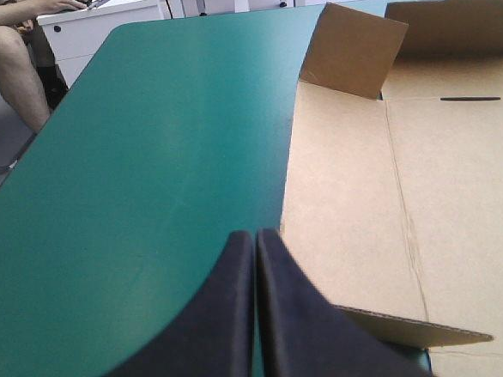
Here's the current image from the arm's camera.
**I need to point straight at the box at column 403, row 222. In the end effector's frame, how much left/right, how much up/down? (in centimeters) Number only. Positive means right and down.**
[12.1, 10.0]

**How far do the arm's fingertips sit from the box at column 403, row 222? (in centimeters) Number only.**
24.7

